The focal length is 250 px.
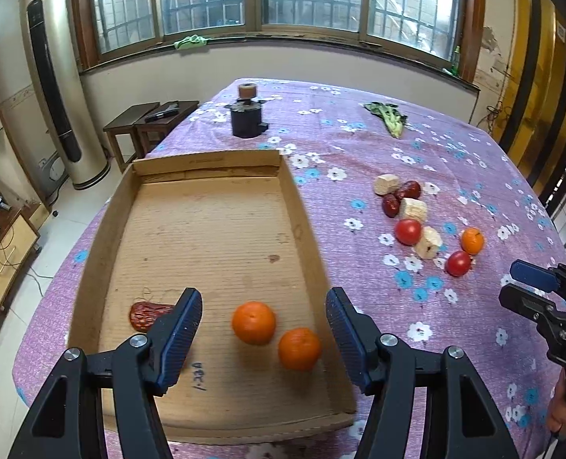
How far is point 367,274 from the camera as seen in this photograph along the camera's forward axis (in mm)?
236

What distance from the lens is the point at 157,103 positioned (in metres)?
1.319

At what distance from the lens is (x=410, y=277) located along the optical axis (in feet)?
0.770

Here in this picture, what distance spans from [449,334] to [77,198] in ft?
6.975

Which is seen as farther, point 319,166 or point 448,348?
point 319,166

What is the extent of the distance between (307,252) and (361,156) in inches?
9.34

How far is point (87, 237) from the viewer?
0.772 ft

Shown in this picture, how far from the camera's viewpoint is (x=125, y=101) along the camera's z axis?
52.59 inches

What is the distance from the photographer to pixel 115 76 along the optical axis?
3.866ft

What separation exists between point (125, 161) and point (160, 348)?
1811 millimetres

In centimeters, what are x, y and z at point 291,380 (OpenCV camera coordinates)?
(0.8, 11.6, 16.3)

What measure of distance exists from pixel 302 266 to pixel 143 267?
0.157 metres

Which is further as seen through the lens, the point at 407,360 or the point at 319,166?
the point at 319,166

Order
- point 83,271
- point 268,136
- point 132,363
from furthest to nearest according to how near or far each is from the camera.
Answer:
point 268,136, point 83,271, point 132,363

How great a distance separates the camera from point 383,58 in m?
1.017

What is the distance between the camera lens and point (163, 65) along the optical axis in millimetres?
1157

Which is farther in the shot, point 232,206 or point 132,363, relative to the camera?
point 232,206

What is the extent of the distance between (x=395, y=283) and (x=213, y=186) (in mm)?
245

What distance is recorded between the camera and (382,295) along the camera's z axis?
22.0 centimetres

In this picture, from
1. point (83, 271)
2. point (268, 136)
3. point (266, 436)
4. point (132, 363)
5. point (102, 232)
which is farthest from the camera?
point (268, 136)

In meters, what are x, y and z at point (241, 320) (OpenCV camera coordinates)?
(-0.030, 0.066, 0.169)

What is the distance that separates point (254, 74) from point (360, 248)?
1323mm

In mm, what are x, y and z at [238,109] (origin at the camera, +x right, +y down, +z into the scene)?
(-73, -205, 378)
